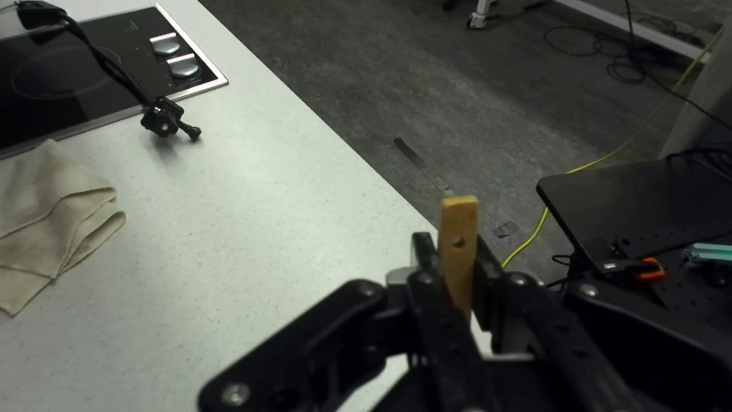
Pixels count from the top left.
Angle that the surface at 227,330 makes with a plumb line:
90°
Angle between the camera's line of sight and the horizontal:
50°
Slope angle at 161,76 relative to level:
1°
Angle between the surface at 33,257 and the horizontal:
3°
